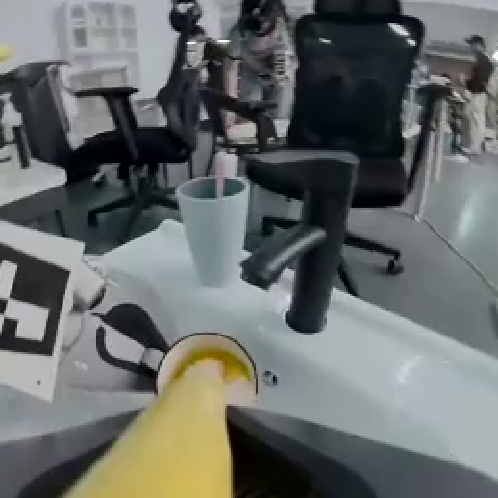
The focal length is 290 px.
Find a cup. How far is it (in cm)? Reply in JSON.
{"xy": [214, 204], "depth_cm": 28.5}
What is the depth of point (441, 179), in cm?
212.1
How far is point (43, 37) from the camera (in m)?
2.494
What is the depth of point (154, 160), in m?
1.340
